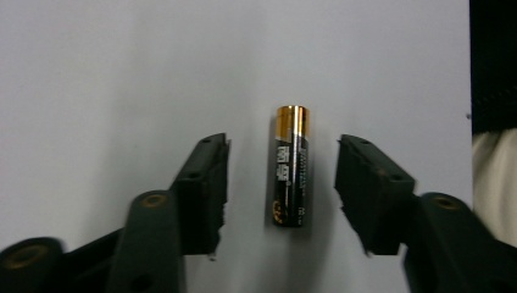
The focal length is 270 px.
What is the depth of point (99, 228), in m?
0.115
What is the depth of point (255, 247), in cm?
11.4
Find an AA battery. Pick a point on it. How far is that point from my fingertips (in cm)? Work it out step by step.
Where the fingertips would meet: pixel (280, 164), depth: about 11.4 cm
AA battery: pixel (290, 166), depth: about 10.6 cm
Ahead = object depth - fingertip depth = 10.6 - 11.4 = -0.8 cm
Right of the fingertips: about 0.3 cm
Down from the fingertips: about 0.0 cm
Distance = sqrt(ahead^2 + right^2 + down^2) = sqrt((-0.8)^2 + 0.3^2 + 0.0^2) = 0.9 cm
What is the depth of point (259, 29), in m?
0.131
